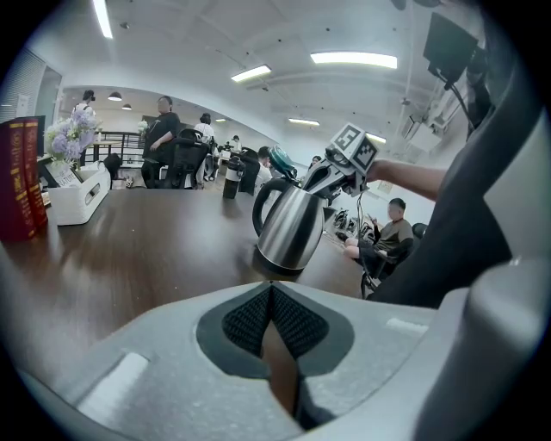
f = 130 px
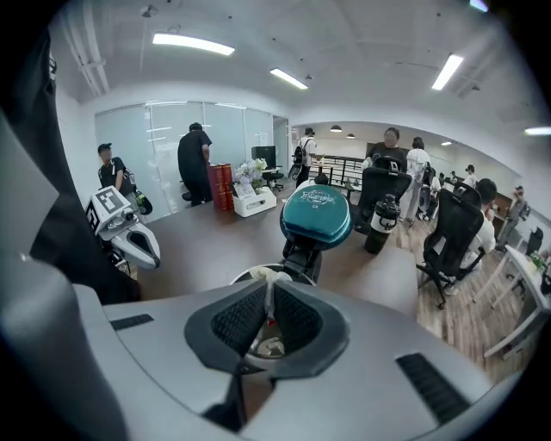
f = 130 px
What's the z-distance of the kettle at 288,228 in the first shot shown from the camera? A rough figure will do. approx. 287 mm
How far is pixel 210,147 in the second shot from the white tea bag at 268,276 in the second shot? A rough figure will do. approx. 3382 mm
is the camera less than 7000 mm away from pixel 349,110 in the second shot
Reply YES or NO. YES
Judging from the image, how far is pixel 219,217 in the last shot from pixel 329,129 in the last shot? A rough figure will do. approx. 5105 mm
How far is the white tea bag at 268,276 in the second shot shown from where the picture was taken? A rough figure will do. approx. 111 mm
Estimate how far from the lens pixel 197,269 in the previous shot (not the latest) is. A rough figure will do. approx. 236 mm
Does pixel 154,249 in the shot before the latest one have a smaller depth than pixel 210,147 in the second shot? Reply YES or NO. YES
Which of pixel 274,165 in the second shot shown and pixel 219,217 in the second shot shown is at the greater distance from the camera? pixel 274,165 in the second shot shown
